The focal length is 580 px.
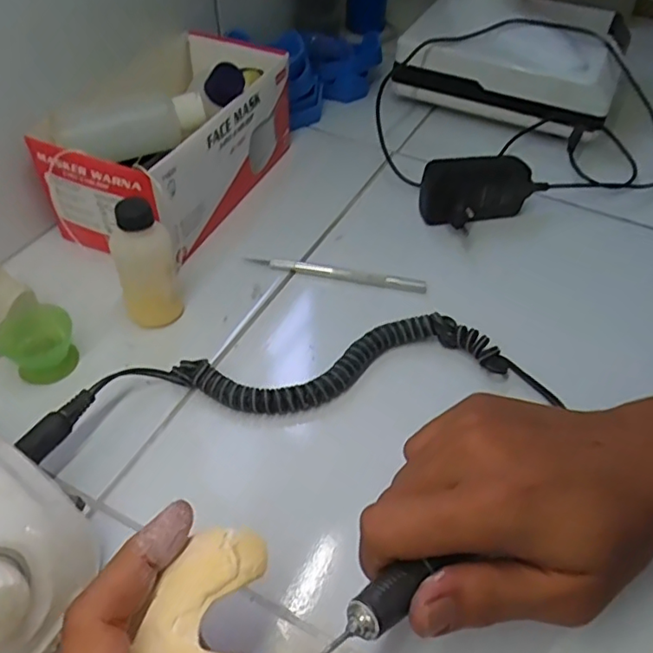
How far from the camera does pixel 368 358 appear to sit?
364 mm

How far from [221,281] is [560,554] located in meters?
0.283

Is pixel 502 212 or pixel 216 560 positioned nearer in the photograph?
pixel 216 560

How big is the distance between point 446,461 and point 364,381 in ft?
0.390

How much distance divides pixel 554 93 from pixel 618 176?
0.325 feet

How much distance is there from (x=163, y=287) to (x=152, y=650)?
218 mm

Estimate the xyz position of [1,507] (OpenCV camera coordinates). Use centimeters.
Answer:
(-13.2, 7.4, 23.5)

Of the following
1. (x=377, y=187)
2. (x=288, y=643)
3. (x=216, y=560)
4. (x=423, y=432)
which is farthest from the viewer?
(x=377, y=187)

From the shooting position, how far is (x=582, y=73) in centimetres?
52.4

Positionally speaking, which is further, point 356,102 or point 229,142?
point 356,102

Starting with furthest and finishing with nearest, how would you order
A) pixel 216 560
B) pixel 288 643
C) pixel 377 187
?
pixel 377 187 > pixel 288 643 > pixel 216 560

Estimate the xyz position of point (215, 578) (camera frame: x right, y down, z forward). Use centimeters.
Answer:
(-4.1, 9.3, 21.3)

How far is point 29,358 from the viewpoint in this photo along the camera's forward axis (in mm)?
351

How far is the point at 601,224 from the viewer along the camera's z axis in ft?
1.625

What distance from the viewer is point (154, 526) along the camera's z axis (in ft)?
0.694

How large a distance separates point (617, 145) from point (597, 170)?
0.089ft

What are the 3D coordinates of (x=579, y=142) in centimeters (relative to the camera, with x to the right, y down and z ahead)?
(24.1, -17.5, 55.1)

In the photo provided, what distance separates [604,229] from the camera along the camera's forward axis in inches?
19.58

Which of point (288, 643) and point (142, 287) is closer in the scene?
point (288, 643)

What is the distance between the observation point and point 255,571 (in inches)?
8.74

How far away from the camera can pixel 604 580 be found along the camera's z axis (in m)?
0.225

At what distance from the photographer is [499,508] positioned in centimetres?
22.2

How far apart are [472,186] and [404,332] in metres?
0.149
